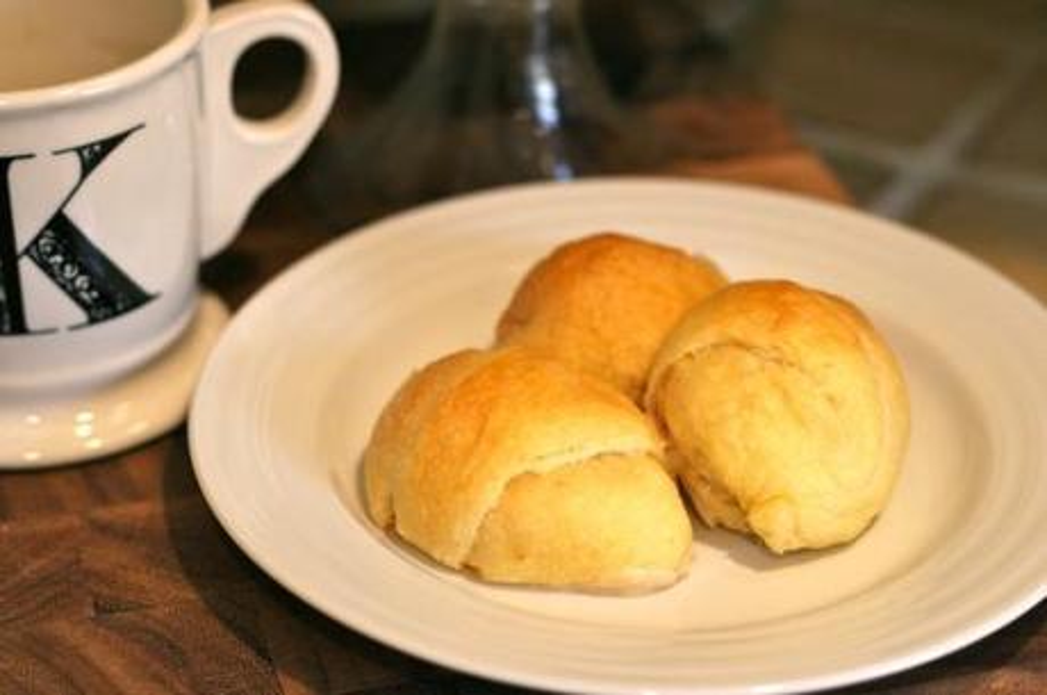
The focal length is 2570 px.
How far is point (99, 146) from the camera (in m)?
0.583
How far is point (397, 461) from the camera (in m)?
0.571
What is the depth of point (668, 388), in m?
0.583
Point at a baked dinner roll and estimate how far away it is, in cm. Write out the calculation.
Position in the image: (526, 475)
Endpoints: (376, 424), (690, 534)
Size in pixels = sqrt((690 - 376)**2 + (534 - 424)**2) = 333 px
Physical size ~ 7.2 cm
Distance from the camera = focal length * physical size / size in pixels = 2570 * 7.2 / 333 = 55.6 cm
